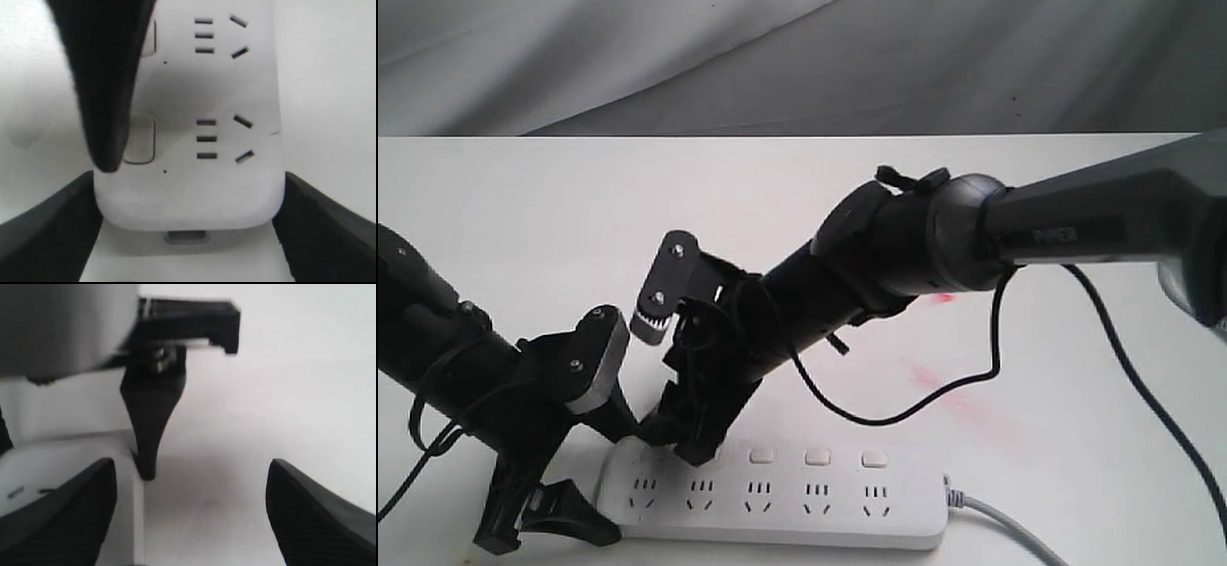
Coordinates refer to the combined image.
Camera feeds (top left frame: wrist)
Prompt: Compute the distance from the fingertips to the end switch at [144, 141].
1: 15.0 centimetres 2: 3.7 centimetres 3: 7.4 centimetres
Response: 2

